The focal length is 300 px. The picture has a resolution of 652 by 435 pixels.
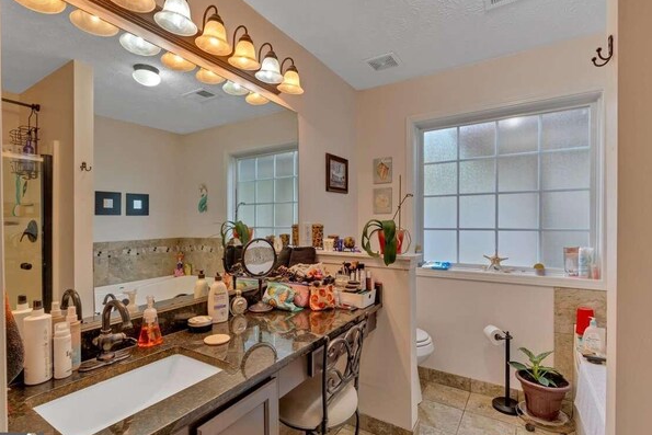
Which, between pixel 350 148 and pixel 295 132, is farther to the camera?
pixel 350 148

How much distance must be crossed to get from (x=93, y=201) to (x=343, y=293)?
4.13 feet

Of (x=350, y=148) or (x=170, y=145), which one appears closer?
(x=170, y=145)

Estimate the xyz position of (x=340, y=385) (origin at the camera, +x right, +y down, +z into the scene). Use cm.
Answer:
(7, 79, 140)

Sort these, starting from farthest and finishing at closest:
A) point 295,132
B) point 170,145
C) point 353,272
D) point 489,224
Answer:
point 489,224, point 295,132, point 353,272, point 170,145

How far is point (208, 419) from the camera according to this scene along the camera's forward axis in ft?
2.72

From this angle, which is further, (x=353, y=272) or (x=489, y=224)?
(x=489, y=224)

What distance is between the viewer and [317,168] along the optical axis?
2332 millimetres

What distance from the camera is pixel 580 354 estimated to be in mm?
1863

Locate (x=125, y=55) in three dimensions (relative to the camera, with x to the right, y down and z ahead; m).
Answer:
(-0.83, -0.67, 1.24)

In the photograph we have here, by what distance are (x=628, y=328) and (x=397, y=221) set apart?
2.09 meters

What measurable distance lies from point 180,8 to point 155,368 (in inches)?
57.2

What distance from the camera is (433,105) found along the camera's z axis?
2602mm

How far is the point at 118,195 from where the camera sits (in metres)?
1.23

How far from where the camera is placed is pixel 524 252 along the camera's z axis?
7.85ft

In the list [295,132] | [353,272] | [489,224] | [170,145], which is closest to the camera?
[170,145]

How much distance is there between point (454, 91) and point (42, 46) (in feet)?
8.45

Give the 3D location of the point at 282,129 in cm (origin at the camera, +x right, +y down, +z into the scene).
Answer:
(-30, -59, 205)

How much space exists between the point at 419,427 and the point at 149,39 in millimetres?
2583

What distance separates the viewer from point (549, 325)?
216 cm

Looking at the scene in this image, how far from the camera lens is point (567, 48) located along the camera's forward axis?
214 centimetres

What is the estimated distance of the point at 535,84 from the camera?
2252mm

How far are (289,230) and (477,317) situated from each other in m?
1.65
